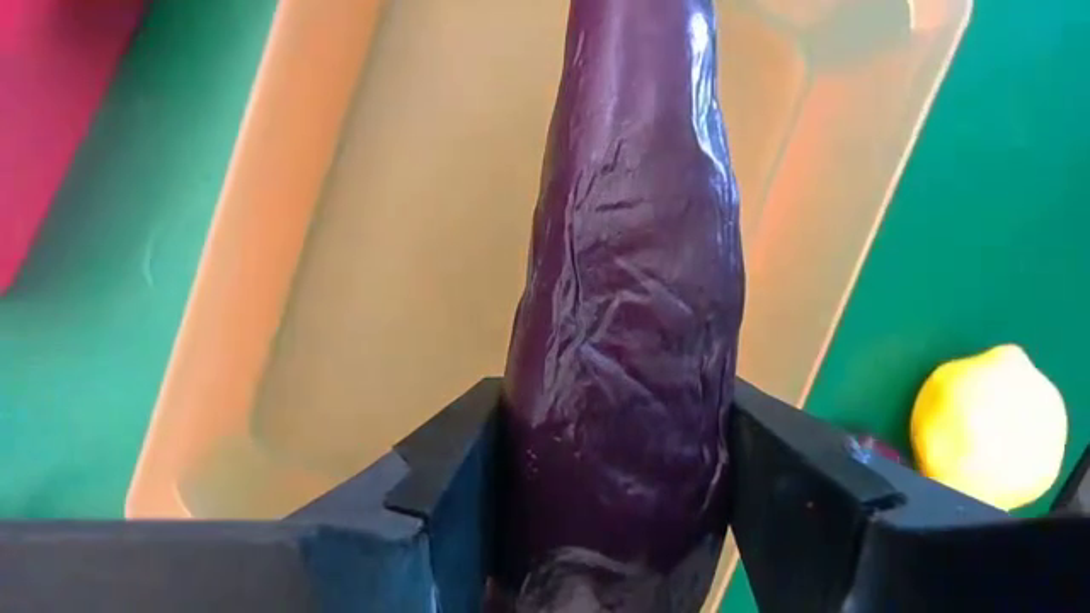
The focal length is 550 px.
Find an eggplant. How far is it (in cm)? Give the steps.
Location: (622, 356)
Edges: (525, 289), (741, 307)
Apparent size = √((741 − 525)² + (307 − 289)²) = 217 px
True size ≈ 3.4 cm
Distance from the camera = focal length × true size / apparent size = 550 × 3.4 / 217 = 8.6 cm
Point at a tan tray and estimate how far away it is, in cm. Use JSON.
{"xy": [346, 324], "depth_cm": 21.9}
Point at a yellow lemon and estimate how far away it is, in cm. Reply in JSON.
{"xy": [990, 414], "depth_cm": 22.3}
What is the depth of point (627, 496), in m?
0.08
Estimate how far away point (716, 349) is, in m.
0.08
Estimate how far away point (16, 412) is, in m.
0.21
